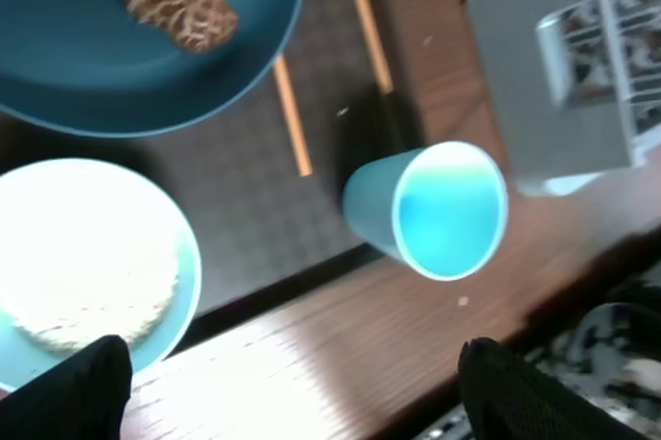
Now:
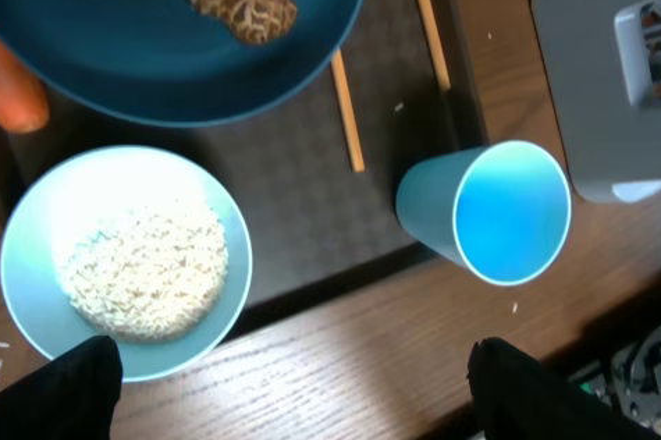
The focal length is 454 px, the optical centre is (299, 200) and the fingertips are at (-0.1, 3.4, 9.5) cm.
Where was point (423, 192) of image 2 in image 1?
[367, 195]
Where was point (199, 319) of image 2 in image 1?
[149, 330]
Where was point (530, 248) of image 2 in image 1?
[471, 244]
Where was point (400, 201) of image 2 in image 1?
[346, 203]
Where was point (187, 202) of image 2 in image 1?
[133, 215]
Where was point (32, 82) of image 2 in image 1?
out of view
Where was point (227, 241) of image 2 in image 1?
[177, 251]
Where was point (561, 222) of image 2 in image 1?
[496, 217]
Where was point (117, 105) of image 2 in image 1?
[56, 118]
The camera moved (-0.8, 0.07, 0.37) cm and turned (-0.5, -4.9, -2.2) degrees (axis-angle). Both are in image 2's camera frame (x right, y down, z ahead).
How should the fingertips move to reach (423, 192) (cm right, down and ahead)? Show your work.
Same point in image 1: (367, 195)
Lens distortion: small
Without the rotation = (367, 195) rotated by (0.5, 4.9, 2.2) degrees = (408, 194)
Disparity in x = 408 - 423 = -15 px
Pixels from centre = 408 - 299 = 109 px
Depth = (focal length · move right - pixels from centre · move ahead) / disparity = (454 · (-0.8) - 109 · 0.37) / (-15) = (-363.2 - 40.33) / (-15) = -403.53 / (-15) = 26.9 cm
Right of the camera = (x - centre x) · depth / focal length = (423 - 299) · 26.9 / 454 = 7.3 cm
Down from the camera = (y - centre y) · depth / focal length = (192 - 200) · 26.9 / 454 = -0.5 cm
From the fingertips = (right, down, depth) - fingertips = (7.3, -0.5, 26.9) - (-0.1, 3.4, 9.5) = (7.4, -3.9, 17.4) cm
If I closed now, would that point be between the fingertips? no
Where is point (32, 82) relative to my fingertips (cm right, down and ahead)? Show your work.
Same point in image 1: out of view, so can't triangulate
Depth by eye ≈ 22.5 cm
Right of the camera ≈ -13.4 cm
Down from the camera ≈ -5.9 cm
From the fingertips = (right, down, depth) - fingertips = (-13.4, -5.9, 22.5) - (-0.1, 3.4, 9.5) = (-13.3, -9.3, 13.0) cm
If I closed now, would that point be between the fingertips? no
